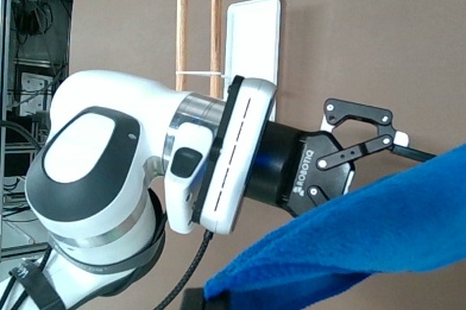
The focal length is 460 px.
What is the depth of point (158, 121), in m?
0.38
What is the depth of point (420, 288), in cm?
55.9
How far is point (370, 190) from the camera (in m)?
0.19
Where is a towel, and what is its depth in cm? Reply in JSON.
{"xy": [428, 216], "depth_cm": 20.5}
